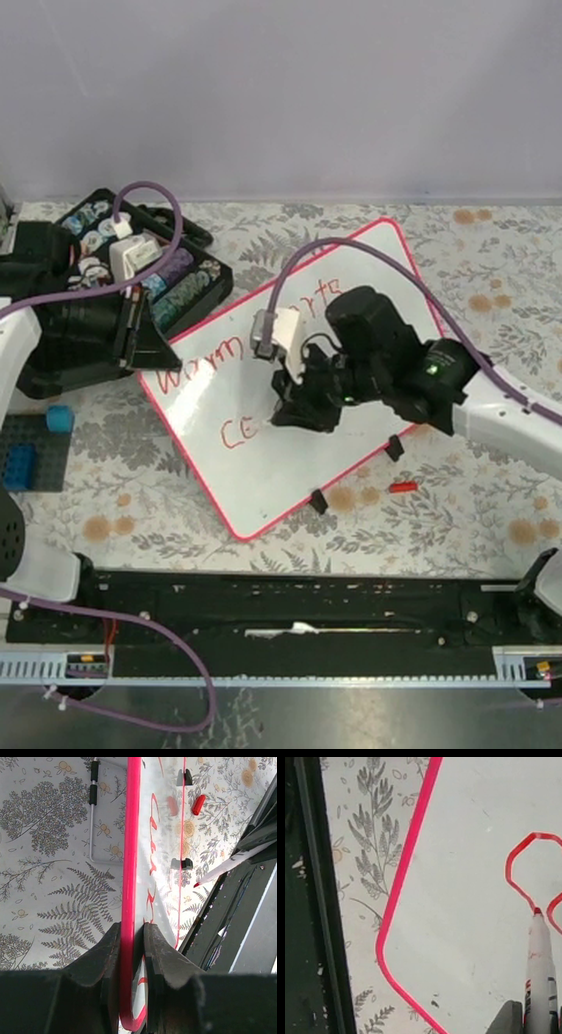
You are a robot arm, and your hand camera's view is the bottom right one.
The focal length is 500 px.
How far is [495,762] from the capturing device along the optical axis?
22.0 cm

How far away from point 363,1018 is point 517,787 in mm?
212

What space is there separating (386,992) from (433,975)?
67 millimetres

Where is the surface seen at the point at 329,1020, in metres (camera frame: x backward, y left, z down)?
(-0.368, 0.064, 0.088)

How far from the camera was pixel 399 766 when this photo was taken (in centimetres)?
39.2

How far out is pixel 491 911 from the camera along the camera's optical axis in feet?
0.833

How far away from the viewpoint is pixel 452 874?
0.868 ft

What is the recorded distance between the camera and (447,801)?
248mm

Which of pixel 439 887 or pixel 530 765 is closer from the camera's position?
pixel 530 765

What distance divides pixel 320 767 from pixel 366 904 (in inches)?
4.48

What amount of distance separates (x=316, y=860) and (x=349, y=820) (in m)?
0.038

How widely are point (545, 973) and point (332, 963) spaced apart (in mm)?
254

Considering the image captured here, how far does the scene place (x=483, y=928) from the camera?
26.3cm

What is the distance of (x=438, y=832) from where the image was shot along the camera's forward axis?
26.1cm

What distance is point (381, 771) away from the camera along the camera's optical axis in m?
0.395

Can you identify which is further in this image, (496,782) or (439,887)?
(439,887)

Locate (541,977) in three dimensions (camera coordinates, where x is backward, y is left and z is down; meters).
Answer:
(-0.144, -0.035, 0.024)

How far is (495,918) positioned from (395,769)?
180mm

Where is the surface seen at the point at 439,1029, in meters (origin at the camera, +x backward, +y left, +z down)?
(-0.320, -0.010, 0.086)

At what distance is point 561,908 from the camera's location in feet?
0.725
